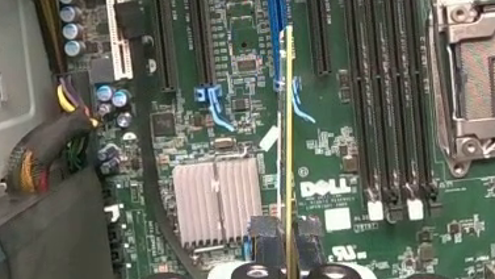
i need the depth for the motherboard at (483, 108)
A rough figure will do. roughly 27 centimetres
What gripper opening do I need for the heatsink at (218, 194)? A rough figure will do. roughly 4 centimetres
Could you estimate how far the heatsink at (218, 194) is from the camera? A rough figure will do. roughly 27 centimetres
